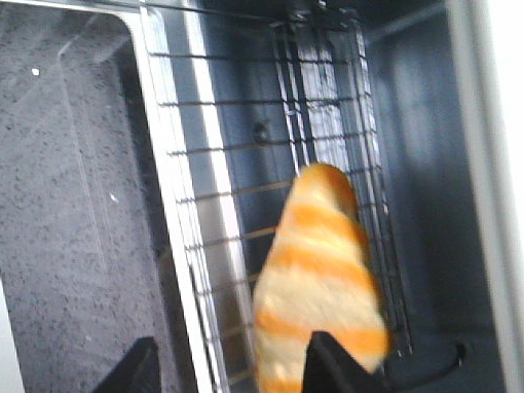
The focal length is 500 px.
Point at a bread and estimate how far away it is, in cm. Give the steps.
Position in the image: (314, 283)
Opposite edges: (255, 324), (379, 301)
Size in the image = √((379 - 255)² + (324 - 301)²) = 126 px
True size ≈ 6.4 cm
Depth = focal length · true size / size in the image = 500 · 6.4 / 126 = 25.4 cm
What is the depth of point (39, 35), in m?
0.27
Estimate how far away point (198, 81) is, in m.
0.30
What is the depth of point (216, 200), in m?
0.30
